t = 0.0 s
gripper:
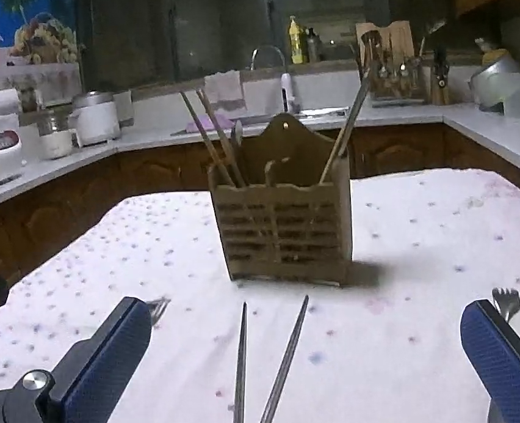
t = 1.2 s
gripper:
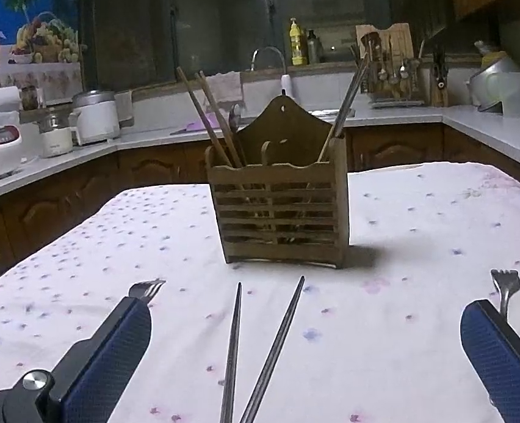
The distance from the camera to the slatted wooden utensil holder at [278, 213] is 0.41 m.
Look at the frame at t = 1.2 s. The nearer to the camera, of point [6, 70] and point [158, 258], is point [158, 258].
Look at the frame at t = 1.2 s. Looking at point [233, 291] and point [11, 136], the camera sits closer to point [233, 291].
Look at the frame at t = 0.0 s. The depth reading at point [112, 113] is 1.88 m.
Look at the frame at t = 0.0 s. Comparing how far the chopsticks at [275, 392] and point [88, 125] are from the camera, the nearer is the chopsticks at [275, 392].
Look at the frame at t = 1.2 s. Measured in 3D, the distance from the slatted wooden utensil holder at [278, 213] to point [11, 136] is 1.25 m.
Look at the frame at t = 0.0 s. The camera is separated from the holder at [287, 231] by 0.40 m.
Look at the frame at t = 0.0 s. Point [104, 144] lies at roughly 1.82 m from the camera.
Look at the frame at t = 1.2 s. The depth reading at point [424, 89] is 1.63 m.
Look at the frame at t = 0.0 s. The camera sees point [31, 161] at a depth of 1.59 m.
